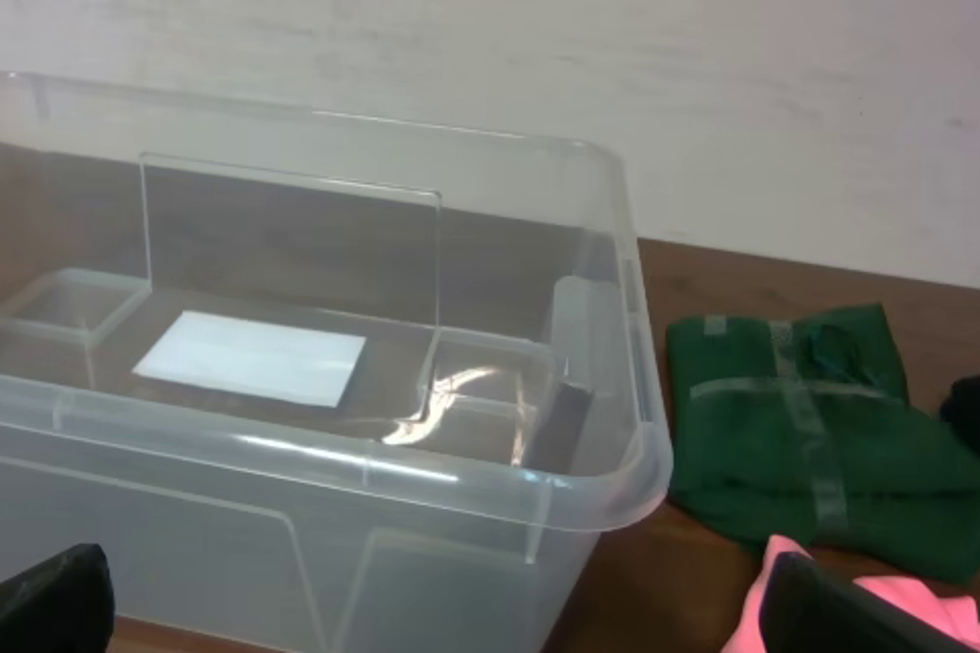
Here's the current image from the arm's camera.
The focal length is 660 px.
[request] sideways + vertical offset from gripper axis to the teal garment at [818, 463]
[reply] It's 7.1 inches to the right and 4.0 inches down.
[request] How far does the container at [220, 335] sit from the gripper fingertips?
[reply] It measures 14.3 inches.
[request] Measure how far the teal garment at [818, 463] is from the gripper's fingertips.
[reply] My estimate: 11.2 inches.
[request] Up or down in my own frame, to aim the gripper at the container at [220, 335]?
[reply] In the end effector's frame, pointing straight at the container at [220, 335] requires the gripper to move down.
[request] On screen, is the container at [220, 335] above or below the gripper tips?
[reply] The container at [220, 335] appears above the gripper tips in the picture.
